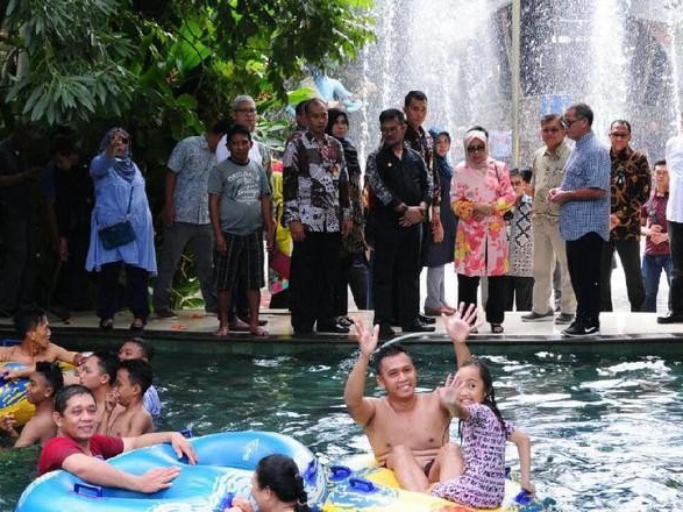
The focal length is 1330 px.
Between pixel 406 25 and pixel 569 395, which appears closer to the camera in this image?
pixel 569 395

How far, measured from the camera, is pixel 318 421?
837 cm

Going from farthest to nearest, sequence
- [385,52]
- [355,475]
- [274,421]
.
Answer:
[385,52], [274,421], [355,475]

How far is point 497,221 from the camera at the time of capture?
35.7 feet

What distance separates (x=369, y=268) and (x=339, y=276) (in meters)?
1.04

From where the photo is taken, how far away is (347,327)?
36.5 feet

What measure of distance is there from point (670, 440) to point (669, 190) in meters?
4.25

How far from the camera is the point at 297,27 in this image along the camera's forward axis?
11833 millimetres

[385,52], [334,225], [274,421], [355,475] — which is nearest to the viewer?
[355,475]

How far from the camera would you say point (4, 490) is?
6.84 meters

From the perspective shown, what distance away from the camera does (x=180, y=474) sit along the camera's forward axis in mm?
6035

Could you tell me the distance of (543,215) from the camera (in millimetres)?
11415

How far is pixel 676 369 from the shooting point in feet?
32.7

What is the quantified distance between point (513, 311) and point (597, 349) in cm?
231

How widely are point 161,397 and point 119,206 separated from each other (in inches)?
91.2

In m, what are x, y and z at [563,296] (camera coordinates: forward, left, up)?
(11.61, -1.95, -0.35)

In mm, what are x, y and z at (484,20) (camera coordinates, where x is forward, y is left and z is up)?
(25519, -2751, 4529)

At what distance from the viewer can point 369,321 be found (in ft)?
37.5

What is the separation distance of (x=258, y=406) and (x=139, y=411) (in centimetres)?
166

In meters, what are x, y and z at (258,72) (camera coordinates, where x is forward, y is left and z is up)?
(13.40, 0.83, 1.84)

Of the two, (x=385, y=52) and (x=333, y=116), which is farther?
(x=385, y=52)

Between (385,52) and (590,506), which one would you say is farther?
(385,52)

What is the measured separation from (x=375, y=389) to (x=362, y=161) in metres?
10.6
